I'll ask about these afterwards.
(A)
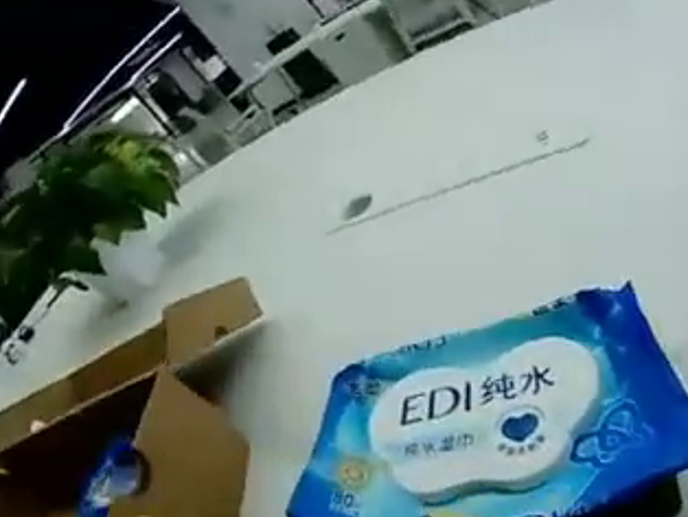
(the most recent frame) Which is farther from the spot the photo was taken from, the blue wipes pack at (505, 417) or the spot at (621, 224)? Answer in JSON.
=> {"answer": "spot at (621, 224)"}
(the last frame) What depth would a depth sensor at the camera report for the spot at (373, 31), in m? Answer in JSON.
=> {"answer_m": 2.79}
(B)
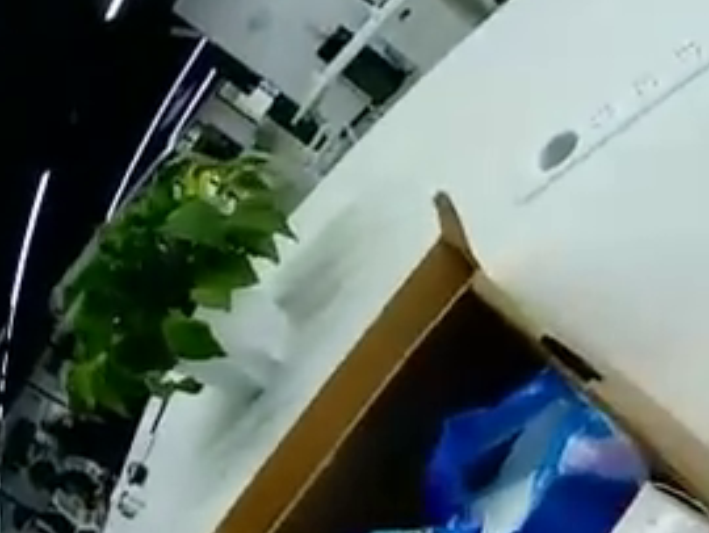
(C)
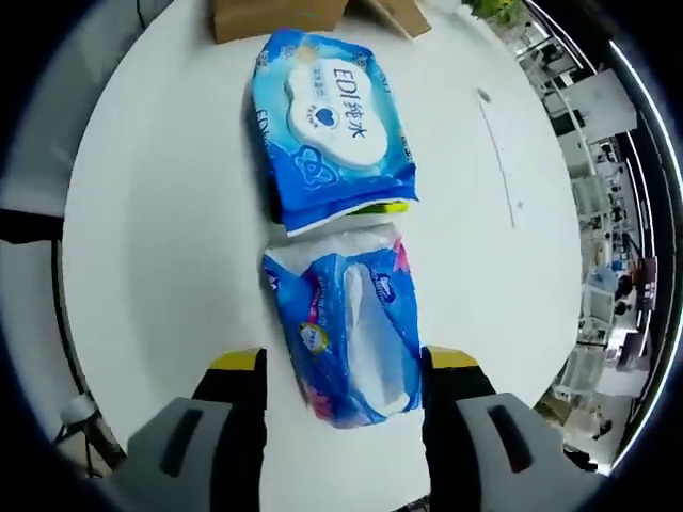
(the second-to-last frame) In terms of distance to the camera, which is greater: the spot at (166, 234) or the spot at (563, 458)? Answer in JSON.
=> {"answer": "spot at (166, 234)"}
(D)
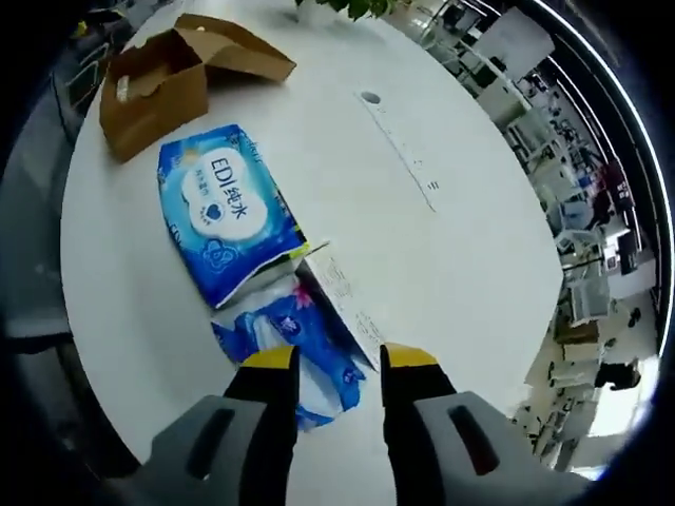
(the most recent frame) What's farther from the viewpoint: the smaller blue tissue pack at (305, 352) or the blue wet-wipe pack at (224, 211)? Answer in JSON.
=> {"answer": "blue wet-wipe pack"}
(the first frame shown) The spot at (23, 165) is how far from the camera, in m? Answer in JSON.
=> {"answer_m": 4.93}
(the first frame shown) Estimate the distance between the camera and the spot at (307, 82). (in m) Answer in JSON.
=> {"answer_m": 4.50}
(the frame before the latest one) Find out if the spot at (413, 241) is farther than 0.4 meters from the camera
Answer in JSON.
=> {"answer": false}
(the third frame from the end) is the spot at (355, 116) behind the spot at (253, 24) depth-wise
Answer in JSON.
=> {"answer": false}
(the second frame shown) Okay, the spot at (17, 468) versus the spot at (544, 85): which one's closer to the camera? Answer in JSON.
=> {"answer": "spot at (544, 85)"}
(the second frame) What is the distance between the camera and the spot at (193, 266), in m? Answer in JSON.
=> {"answer_m": 0.61}
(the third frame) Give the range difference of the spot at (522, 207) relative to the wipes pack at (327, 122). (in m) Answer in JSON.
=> {"answer_m": 0.15}
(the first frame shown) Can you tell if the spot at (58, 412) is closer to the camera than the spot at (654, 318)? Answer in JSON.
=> {"answer": false}
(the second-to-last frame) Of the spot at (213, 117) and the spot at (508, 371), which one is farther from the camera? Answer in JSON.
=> {"answer": "spot at (508, 371)"}
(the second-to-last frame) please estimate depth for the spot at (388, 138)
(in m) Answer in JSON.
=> {"answer_m": 0.18}
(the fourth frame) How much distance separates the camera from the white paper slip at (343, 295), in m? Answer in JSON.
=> {"answer_m": 0.18}
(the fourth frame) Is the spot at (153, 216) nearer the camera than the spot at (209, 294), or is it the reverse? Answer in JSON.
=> {"answer": "spot at (209, 294)"}
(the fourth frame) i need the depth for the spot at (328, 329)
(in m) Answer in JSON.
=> {"answer_m": 0.18}
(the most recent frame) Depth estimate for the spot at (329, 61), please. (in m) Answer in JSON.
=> {"answer_m": 0.37}
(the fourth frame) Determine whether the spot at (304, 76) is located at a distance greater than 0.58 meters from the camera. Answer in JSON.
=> {"answer": false}
